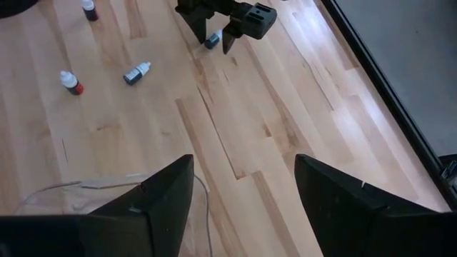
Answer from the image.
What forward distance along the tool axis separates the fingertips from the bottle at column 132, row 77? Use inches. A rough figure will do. 10
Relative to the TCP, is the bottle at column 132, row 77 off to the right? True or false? false
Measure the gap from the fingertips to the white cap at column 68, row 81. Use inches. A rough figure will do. 12
